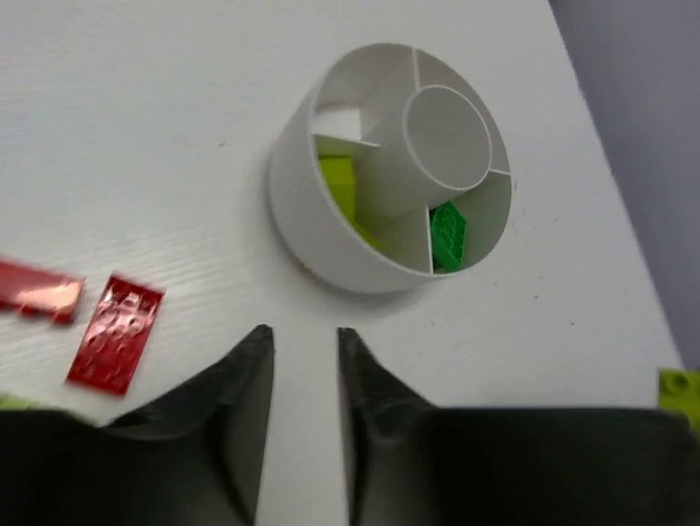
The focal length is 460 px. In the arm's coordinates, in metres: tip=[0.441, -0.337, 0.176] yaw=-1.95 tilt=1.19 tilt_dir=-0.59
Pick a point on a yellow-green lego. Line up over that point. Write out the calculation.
Yellow-green lego: at (680, 388)
Going straight down, the gripper lands at: (198, 370)
Offset right in the image ≈ 0.166 m
Offset up in the image ≈ -0.014 m
Image right, in the arm's axes = (cos(yaw), sin(yaw)) = (cos(-1.95), sin(-1.95)) = (-0.370, -0.929)
Image up, in the arm's axes = (-sin(yaw), cos(yaw)) = (0.929, -0.370)
Move = offset right × image right + offset up × image up = 0.166 × (-0.370, -0.929) + (-0.014) × (0.929, -0.370) = (-0.074, -0.149) m
New position = tip + move = (0.441, -0.337) + (-0.074, -0.149) = (0.367, -0.486) m
Length of the move = √((-0.074)² + (-0.149)²) = 0.166 m
Lined up before the move (within 0.02 m)? 0.166 ≥ 0.02, so no
